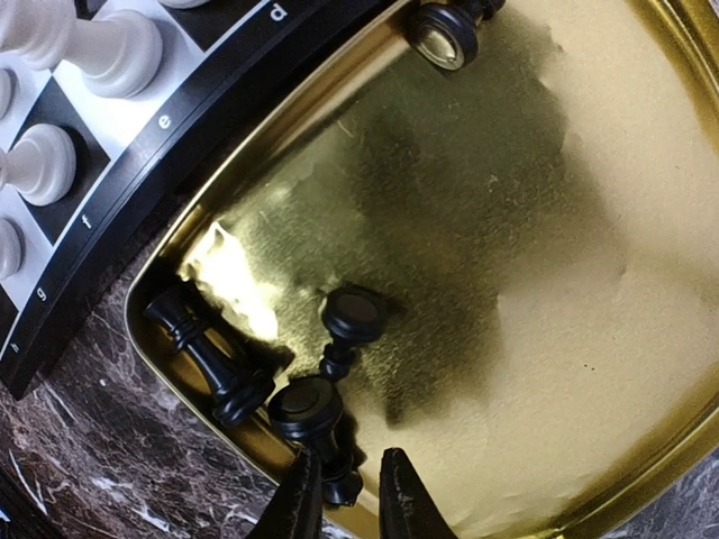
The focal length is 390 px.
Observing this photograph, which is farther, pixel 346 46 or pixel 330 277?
pixel 330 277

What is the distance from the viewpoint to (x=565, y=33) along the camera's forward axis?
0.070 metres

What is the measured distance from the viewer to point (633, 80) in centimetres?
7.1

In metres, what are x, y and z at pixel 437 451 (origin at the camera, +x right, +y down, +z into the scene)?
(0.027, 0.055, 0.106)

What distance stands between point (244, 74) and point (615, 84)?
87mm

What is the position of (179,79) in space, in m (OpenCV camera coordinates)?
(-0.035, -0.039, 0.067)

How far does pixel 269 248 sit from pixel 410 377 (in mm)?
50

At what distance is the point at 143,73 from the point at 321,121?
40 mm

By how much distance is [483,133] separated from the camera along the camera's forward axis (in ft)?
0.261

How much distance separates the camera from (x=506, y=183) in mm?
82

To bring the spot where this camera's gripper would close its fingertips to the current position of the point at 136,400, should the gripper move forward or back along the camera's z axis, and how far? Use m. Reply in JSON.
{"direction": "forward", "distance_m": 0.020}

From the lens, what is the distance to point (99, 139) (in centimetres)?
7.1

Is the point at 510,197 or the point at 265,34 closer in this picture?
the point at 265,34

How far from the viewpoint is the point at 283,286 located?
0.094 meters

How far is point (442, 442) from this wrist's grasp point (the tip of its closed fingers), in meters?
0.030

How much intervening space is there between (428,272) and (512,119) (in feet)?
0.136

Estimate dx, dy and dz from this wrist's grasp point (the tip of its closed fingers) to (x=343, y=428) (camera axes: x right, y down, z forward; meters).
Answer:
(-0.002, -0.006, 0.013)

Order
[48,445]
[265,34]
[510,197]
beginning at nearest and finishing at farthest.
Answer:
[265,34] → [510,197] → [48,445]

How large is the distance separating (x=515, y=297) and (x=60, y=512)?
25.9 centimetres

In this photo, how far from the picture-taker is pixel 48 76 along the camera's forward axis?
0.219 ft

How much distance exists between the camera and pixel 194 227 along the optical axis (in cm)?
8.6

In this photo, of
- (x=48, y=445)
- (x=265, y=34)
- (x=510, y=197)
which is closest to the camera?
(x=265, y=34)

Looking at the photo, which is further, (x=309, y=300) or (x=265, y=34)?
(x=309, y=300)

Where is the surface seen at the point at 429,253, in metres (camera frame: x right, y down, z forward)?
(0.019, -0.004, 0.089)

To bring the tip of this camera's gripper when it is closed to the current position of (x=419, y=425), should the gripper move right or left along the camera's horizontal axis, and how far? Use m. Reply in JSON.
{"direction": "right", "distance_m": 0.020}

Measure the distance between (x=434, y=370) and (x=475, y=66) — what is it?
0.076 meters

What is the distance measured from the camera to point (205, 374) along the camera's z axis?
9.1 cm
